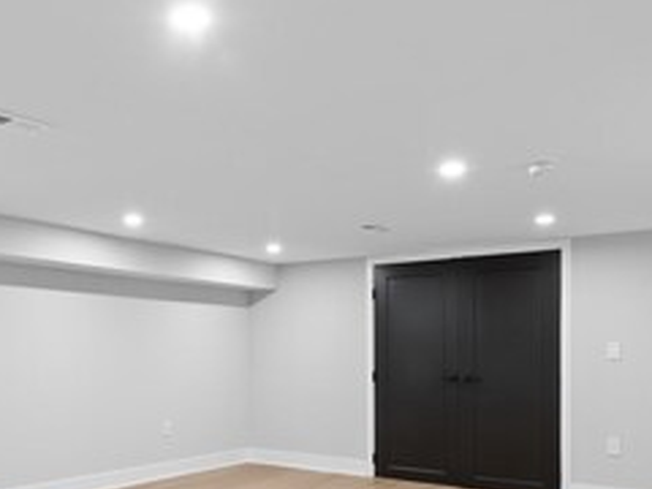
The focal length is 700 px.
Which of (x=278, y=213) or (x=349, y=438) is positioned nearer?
(x=278, y=213)

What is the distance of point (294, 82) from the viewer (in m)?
2.83

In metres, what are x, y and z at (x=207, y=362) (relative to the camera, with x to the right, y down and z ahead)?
(-1.33, 1.31, 7.50)

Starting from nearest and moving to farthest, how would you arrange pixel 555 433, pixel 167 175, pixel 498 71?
pixel 498 71 → pixel 167 175 → pixel 555 433

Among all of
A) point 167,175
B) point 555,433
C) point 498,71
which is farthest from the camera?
point 555,433

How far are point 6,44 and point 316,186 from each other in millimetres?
2438

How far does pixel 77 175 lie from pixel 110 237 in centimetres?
204

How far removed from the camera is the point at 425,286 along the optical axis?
730cm

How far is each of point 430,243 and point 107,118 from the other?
4288mm

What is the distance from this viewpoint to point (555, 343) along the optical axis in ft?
21.8

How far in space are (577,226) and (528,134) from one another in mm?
2784

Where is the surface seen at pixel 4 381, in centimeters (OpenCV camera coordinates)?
(-259, 109, 516)

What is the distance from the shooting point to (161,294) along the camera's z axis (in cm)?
698

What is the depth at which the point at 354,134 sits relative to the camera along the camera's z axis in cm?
354

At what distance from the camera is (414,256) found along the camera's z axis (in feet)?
24.2

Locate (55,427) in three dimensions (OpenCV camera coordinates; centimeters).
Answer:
(-232, 157, 554)

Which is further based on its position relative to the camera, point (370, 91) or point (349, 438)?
point (349, 438)

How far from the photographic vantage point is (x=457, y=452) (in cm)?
689

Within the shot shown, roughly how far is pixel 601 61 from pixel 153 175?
2.28 metres

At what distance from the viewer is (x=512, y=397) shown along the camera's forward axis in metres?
6.72

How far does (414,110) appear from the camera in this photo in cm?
325

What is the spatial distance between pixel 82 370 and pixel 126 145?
318 cm

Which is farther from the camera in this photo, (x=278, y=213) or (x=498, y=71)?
(x=278, y=213)
